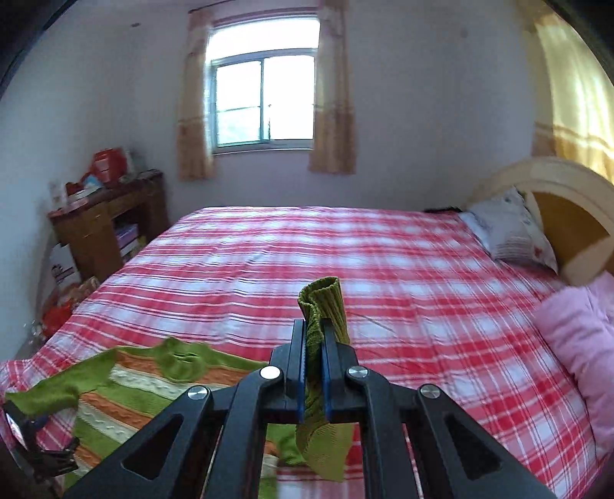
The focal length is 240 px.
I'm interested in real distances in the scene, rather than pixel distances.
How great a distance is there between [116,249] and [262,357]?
1.717m

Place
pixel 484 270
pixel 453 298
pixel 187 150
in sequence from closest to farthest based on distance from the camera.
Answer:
pixel 453 298 < pixel 484 270 < pixel 187 150

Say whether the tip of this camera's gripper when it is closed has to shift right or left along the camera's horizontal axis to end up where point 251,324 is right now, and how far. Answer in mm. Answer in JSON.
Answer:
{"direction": "left", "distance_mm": 128}

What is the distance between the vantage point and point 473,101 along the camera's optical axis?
120.8 centimetres

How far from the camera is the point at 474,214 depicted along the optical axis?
1048 millimetres

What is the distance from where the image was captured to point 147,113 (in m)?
1.578

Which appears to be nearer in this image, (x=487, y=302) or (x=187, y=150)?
(x=487, y=302)

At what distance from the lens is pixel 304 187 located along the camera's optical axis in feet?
6.394

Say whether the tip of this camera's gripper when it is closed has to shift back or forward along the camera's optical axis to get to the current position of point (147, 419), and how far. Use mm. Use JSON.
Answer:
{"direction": "forward", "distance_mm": 129}

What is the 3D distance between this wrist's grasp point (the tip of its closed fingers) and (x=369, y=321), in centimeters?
41.0

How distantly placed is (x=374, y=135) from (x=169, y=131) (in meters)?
1.888

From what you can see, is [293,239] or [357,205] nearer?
[293,239]

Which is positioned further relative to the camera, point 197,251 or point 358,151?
point 358,151

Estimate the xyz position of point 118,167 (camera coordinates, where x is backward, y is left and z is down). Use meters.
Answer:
(-1.512, 1.780, -0.891)

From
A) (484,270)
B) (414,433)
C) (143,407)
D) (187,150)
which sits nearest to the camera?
(414,433)

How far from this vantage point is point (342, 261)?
752 mm

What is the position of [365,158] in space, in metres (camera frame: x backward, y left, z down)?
(-1.777, -0.477, -0.873)

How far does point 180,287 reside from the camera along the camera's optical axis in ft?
1.990

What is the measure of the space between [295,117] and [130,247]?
1.824 m

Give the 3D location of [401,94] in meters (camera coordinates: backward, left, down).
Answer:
(-1.477, -0.776, -1.412)

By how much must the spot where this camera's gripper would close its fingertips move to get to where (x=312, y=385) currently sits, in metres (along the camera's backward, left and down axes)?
(0.028, -0.001, 0.021)

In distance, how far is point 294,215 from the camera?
1.146 meters

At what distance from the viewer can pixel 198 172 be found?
1818 millimetres

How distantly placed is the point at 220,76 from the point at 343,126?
1.269 metres

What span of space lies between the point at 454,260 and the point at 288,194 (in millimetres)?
1548

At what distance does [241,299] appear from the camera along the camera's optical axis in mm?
571

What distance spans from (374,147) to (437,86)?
0.896 m
